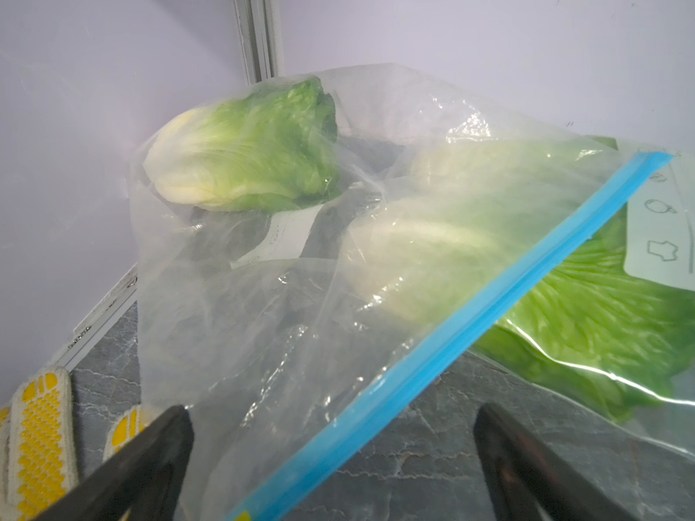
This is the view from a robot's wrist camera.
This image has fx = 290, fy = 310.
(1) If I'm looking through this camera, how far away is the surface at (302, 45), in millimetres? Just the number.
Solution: 403
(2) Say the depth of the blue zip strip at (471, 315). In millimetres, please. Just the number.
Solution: 113
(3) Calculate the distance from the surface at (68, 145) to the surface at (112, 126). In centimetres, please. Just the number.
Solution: 4.1
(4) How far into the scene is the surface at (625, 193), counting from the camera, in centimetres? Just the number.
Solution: 15.0
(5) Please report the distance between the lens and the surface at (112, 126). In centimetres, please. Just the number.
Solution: 23.9
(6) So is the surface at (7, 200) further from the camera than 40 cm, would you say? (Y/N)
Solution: N
